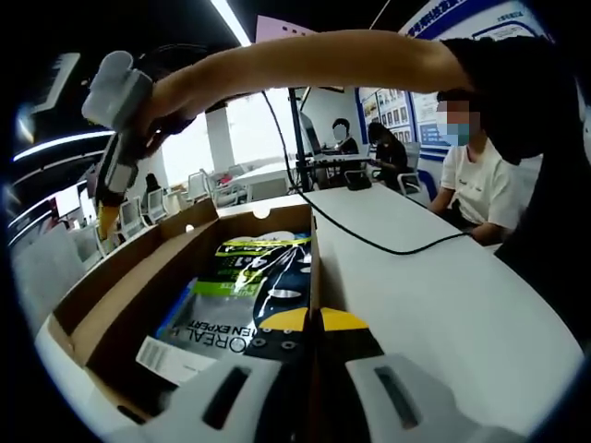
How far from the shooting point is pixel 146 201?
2.52 meters

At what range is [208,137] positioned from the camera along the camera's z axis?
4.28 meters

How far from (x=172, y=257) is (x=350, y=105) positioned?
5.13 m

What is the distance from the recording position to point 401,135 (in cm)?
271.6

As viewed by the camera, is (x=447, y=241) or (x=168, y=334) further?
(x=447, y=241)

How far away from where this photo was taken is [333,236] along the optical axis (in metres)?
0.38

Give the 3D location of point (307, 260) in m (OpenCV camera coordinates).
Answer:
(-0.001, 0.036, 0.191)

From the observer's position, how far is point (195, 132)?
165.11 inches

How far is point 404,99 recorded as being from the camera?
7.221 feet

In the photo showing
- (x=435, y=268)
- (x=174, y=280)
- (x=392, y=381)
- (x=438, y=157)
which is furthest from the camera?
(x=438, y=157)

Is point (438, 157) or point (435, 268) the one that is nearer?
point (435, 268)

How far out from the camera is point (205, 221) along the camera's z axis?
30.2 cm

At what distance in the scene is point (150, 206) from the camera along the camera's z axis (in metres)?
2.53

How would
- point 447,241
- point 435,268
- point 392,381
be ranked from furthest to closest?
1. point 447,241
2. point 435,268
3. point 392,381

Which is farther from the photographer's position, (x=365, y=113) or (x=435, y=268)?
(x=365, y=113)

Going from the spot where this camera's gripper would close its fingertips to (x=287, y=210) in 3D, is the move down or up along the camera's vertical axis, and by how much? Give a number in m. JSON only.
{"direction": "up", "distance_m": 0.070}

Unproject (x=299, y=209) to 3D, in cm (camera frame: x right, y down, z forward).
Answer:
(-1.2, -2.1, 28.0)

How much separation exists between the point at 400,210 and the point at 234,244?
384mm

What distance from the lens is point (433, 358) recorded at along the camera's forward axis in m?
0.11

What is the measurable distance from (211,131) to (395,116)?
14.269ft

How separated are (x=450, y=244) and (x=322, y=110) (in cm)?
479.9

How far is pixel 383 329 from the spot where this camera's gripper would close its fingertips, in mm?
102

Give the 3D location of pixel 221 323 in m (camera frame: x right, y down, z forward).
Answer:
(-0.064, 0.073, 0.121)

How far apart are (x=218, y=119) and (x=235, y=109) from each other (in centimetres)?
53.0

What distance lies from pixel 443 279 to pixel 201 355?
0.27 m

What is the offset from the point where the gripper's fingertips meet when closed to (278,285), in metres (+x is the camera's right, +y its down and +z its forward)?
(-0.022, 0.001, 0.034)

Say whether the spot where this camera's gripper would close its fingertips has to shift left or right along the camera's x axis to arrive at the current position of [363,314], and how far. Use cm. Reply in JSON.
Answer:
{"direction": "right", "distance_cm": 6.2}
